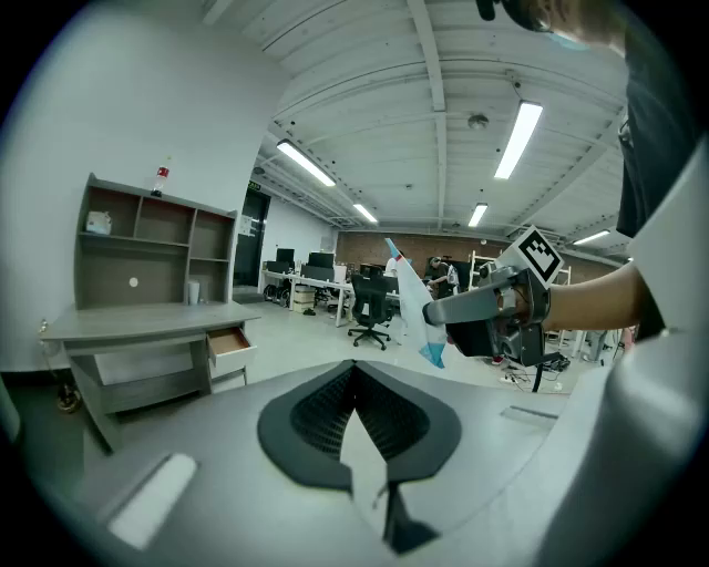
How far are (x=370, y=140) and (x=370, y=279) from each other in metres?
1.984

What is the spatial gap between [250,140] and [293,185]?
2.623 meters

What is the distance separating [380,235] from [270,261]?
11.380 feet

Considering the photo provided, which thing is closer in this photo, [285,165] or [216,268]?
[216,268]

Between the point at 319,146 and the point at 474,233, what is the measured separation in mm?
4620

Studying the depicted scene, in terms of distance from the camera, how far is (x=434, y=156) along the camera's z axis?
200.5 cm

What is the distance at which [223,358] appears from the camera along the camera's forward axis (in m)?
0.576

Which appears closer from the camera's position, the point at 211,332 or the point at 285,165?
the point at 211,332

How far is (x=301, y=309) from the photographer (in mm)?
3366

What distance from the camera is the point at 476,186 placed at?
242.4 centimetres

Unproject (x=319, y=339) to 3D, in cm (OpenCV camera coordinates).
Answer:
(-48.5, 86.0, 228.4)

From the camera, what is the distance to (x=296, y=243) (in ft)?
15.343

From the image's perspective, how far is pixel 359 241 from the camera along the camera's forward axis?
5.611 metres

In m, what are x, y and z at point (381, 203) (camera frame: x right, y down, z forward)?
(0.726, -1.978, 4.081)

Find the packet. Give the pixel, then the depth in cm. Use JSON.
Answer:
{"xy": [412, 305], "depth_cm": 19.9}

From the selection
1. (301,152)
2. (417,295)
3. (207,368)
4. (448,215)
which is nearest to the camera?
(417,295)

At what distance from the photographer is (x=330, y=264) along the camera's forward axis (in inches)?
120.31

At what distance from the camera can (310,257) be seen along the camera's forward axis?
3299 millimetres
